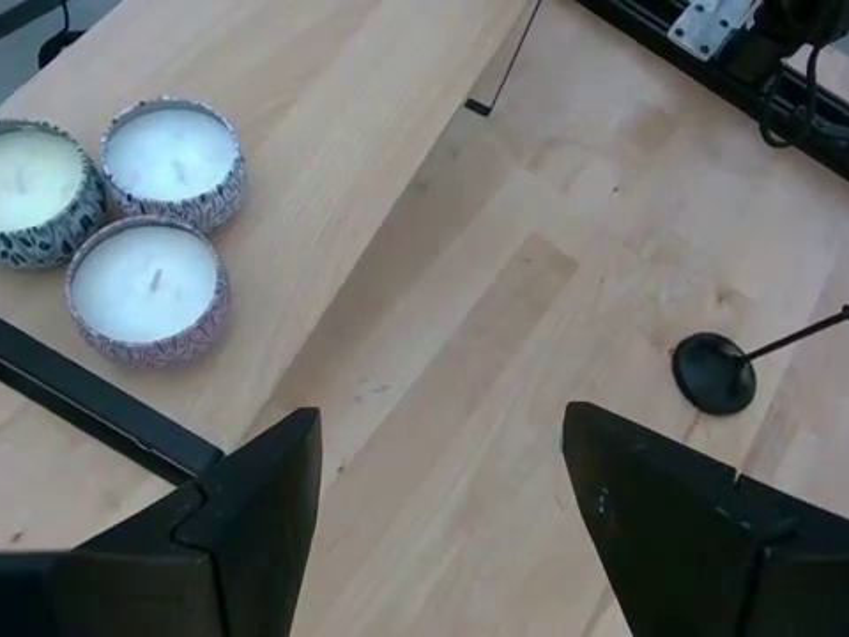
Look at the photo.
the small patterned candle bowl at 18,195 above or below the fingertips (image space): above
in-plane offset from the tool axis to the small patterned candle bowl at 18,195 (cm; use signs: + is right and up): (-16.3, 2.5)
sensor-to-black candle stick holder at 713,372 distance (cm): 44.7
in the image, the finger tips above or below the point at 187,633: above
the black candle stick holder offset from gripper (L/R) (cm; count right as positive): 24.5
